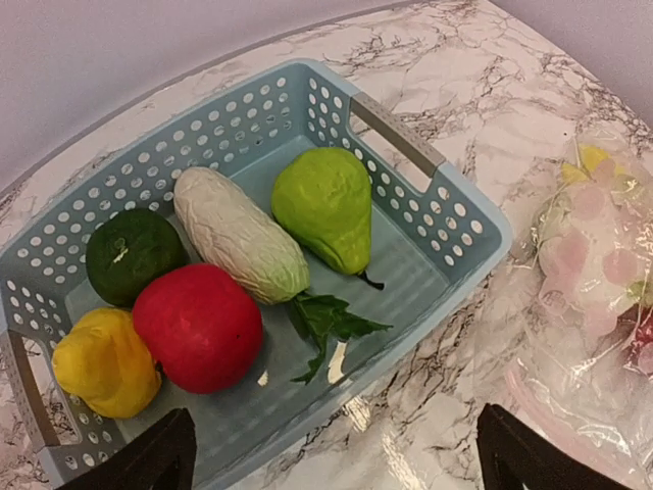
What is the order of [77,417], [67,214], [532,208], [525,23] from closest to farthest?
1. [77,417]
2. [67,214]
3. [532,208]
4. [525,23]

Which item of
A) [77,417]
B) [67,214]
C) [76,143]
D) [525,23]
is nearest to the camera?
[77,417]

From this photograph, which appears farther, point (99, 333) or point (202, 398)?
point (202, 398)

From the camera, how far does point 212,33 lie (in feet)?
1.184

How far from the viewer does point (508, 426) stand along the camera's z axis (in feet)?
0.245

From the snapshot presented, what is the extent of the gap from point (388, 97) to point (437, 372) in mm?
277

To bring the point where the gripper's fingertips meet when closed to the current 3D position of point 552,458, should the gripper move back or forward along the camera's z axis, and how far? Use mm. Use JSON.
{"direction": "back", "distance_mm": 36}

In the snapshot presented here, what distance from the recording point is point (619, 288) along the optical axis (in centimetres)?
18.1

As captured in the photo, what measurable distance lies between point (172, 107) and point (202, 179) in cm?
18.0

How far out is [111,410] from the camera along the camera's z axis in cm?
16.8

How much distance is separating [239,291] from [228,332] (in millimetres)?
26

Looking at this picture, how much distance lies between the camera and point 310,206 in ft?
0.704

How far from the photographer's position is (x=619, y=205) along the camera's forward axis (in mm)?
192

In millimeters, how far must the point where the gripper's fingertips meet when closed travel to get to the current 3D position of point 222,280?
117

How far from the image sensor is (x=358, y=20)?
422 mm

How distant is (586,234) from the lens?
0.683 feet

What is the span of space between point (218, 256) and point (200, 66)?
1.018ft

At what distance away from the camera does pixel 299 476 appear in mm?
195

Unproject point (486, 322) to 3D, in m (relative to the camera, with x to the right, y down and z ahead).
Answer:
(0.117, 0.053, 0.242)

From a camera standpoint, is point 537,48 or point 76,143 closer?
point 76,143

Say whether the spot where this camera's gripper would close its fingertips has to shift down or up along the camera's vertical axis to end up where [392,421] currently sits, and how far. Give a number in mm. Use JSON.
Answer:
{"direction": "down", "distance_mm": 61}

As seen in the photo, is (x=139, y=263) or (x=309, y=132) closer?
(x=139, y=263)

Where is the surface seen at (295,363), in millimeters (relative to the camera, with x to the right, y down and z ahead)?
(-25, 76, 226)

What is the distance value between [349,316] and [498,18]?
58.7cm

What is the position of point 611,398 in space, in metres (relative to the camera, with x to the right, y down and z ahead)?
(0.240, 0.126, 0.211)

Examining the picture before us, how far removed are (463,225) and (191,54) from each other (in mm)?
389

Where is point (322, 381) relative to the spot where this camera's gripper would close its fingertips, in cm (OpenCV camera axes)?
(-0.8, 3.4, 12.9)
